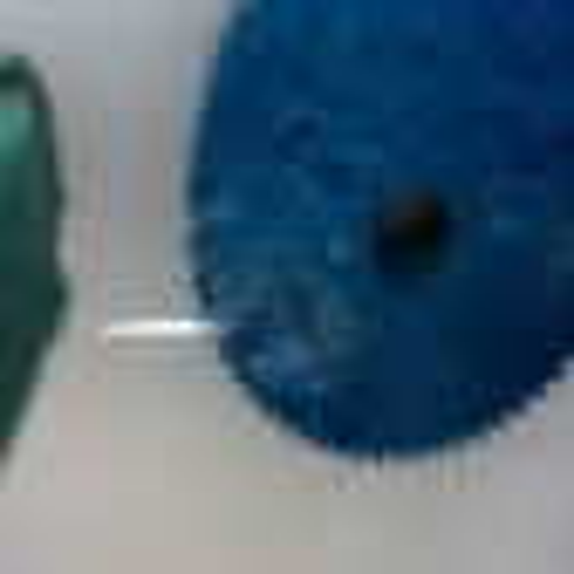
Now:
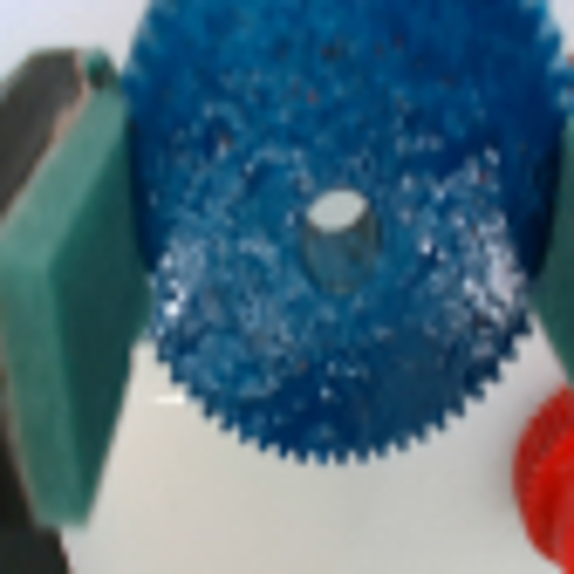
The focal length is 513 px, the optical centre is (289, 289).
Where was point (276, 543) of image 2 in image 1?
[186, 519]
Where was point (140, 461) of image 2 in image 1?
[72, 426]
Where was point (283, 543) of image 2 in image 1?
[192, 520]
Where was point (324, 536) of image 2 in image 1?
[229, 520]
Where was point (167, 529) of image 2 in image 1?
[95, 490]
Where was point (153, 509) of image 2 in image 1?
[83, 470]
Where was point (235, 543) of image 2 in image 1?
[151, 512]
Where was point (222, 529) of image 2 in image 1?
[139, 498]
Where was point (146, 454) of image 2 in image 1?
[77, 421]
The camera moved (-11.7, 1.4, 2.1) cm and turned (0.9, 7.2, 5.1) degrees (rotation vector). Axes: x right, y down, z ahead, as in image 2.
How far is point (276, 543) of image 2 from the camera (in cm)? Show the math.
Match in image 1: (186, 519)
Lens distortion: too large to triangulate
Depth by eye ≈ 39.8 cm
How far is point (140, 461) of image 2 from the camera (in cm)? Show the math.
Match in image 1: (72, 426)
Lens distortion: too large to triangulate
Depth by eye ≈ 37.5 cm
